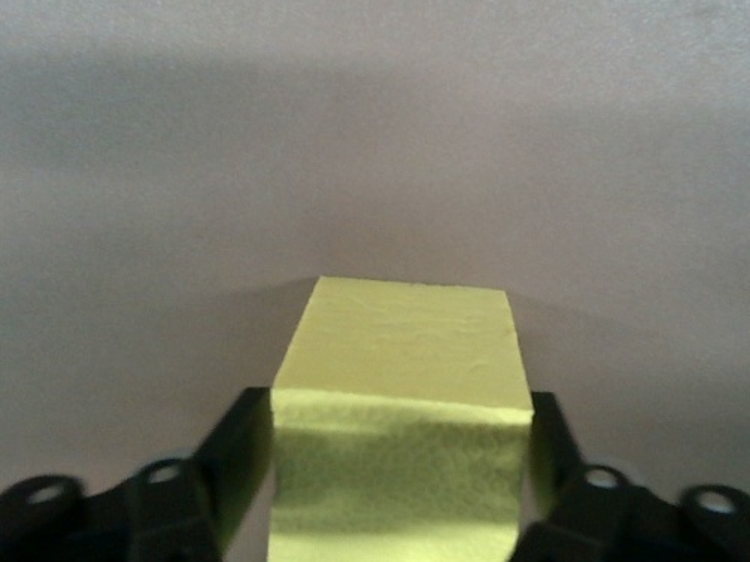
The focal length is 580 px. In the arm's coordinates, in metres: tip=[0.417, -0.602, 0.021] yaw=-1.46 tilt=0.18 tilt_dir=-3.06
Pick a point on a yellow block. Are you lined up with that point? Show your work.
Yellow block: at (400, 425)
Where the gripper would land: (399, 433)
Error right in the picture ≈ 0.003 m
Error up in the picture ≈ 0.028 m
Picture right, in the arm's axes = (cos(yaw), sin(yaw)) = (cos(-1.46), sin(-1.46)) = (0.111, -0.994)
Picture up, in the arm's axes = (-sin(yaw), cos(yaw)) = (0.994, 0.111)
Move = error right · picture right + error up · picture up = 0.003 · (0.111, -0.994) + 0.028 · (0.994, 0.111) = (0.028, 0.000) m
New position = tip + move = (0.417, -0.602) + (0.028, 0.000) = (0.445, -0.602) m
Distance to move = √(0.028² + 0.000²) = 0.028 m
Lined up (within 0.02 m)? 0.028 ≥ 0.02, so no
